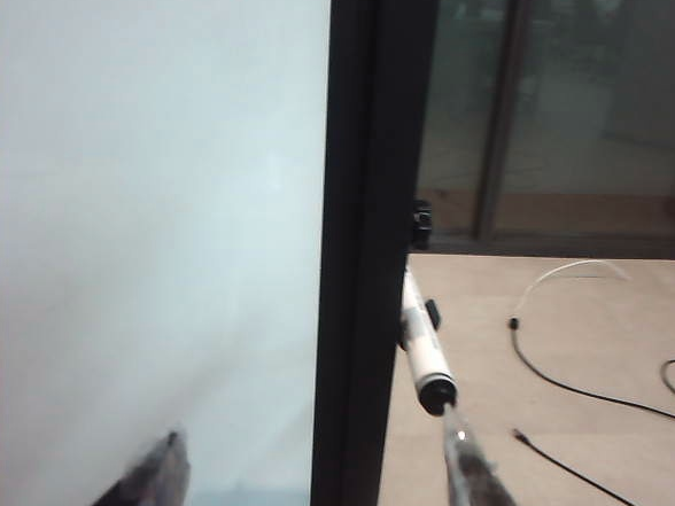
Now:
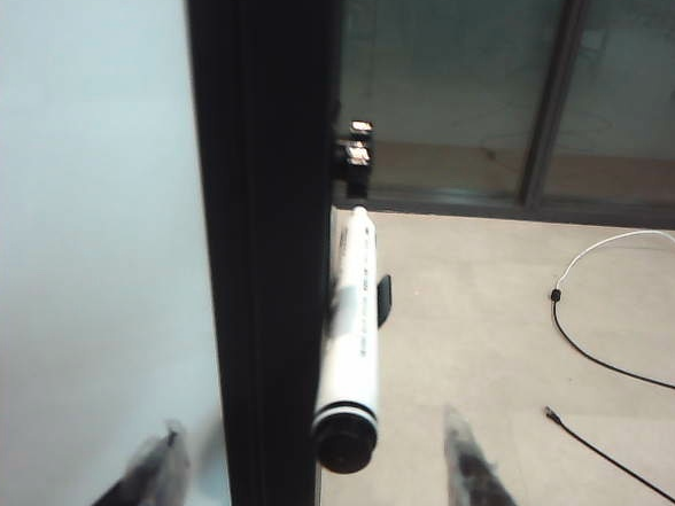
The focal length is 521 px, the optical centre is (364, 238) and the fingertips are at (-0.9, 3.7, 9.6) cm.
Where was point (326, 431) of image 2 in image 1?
[428, 390]
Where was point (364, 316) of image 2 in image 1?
[427, 325]
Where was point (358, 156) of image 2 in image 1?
[423, 222]
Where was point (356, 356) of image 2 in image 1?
[432, 348]
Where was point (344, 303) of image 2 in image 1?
[413, 318]
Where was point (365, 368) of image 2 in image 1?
[439, 356]
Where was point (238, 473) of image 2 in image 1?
[320, 457]
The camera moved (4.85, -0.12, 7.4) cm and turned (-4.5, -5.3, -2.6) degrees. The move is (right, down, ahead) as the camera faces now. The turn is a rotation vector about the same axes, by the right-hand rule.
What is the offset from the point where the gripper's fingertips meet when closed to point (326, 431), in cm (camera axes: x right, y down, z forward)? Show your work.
Same point in image 1: (428, 390)
Lens distortion: small
Corrected for the turn = (428, 390) rotated by (4.5, 5.3, 2.6) degrees = (470, 352)
Shift in x = 470 - 326 = 144 px
Pixels from centre = 470 - 364 = 106 px
Depth = (focal length * move right - pixels from centre * move ahead) / shift = (521 * 4.85 - 106 * 7.4) / 144 = (2526.85 - 784.4) / 144 = 1742.45 / 144 = 12.1 cm
Right of the camera = (x - centre x) * depth / focal length = (326 - 364) * 12.1 / 521 = -0.9 cm
Down from the camera = (y - centre y) * depth / focal length = (431 - 238) * 12.1 / 521 = 4.5 cm
Offset = (right, down, depth) - fingertips = (-0.9, 4.5, 12.1) - (-0.9, 3.7, 9.6) = (0.0, 0.8, 2.5) cm
Between the fingers? no
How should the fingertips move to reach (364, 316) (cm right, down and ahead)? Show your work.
Same point in image 1: (427, 325)
Lens distortion: small
Corrected for the turn = (427, 325) rotated by (4.5, 5.3, 2.6) degrees = (473, 288)
Shift in x = 473 - 364 = 109 px
Pixels from centre = 473 - 364 = 109 px
Depth = (focal length * move right - pixels from centre * move ahead) / shift = (521 * 4.85 - 109 * 7.4) / 109 = (2526.85 - 806.6) / 109 = 1720.25 / 109 = 15.8 cm
Right of the camera = (x - centre x) * depth / focal length = (364 - 364) * 15.8 / 521 = 0.0 cm
Down from the camera = (y - centre y) * depth / focal length = (316 - 238) * 15.8 / 521 = 2.4 cm
Offset = (right, down, depth) - fingertips = (0.0, 2.4, 15.8) - (-0.9, 3.7, 9.6) = (0.9, -1.3, 6.2) cm
Between the fingers? no
